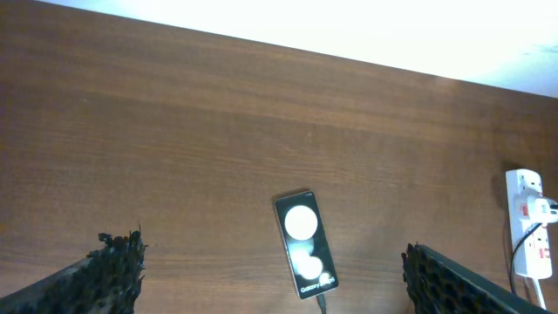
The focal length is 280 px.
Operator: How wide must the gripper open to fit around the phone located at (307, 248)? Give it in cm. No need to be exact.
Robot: 7 cm.
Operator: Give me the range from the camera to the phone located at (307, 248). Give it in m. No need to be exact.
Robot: 0.47 m.
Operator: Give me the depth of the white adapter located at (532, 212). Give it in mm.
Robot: 517 mm.
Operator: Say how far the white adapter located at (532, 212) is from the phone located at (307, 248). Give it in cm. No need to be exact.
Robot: 43 cm.
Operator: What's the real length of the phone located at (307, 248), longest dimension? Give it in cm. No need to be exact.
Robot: 16 cm.
